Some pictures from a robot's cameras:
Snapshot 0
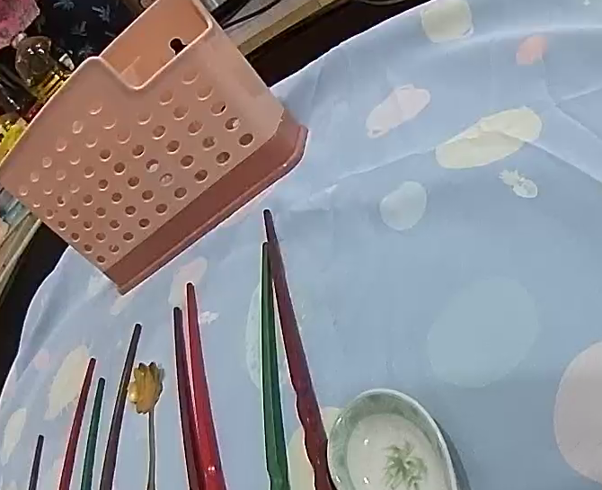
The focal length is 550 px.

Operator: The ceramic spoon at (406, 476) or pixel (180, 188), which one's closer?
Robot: the ceramic spoon at (406, 476)
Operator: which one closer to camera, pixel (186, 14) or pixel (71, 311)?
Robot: pixel (186, 14)
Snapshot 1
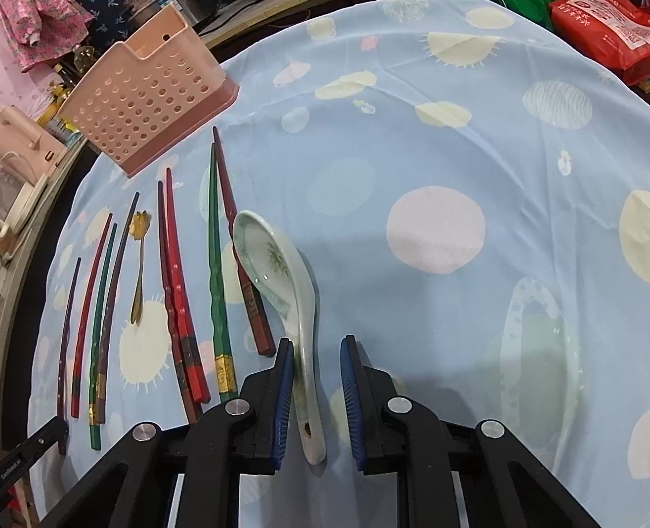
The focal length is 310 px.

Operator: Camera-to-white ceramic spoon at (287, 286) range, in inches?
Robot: approx. 5.5 inches
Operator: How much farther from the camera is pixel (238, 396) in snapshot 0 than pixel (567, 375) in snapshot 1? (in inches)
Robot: 6.3 inches
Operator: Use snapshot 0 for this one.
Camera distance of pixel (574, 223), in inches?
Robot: approx. 6.9 inches
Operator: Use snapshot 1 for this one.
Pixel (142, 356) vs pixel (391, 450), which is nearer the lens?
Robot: pixel (391, 450)
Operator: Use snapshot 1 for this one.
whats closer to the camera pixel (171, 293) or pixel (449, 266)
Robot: pixel (449, 266)
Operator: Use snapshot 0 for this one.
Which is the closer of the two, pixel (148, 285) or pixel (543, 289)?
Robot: pixel (543, 289)
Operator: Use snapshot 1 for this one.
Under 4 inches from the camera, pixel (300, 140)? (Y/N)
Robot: N
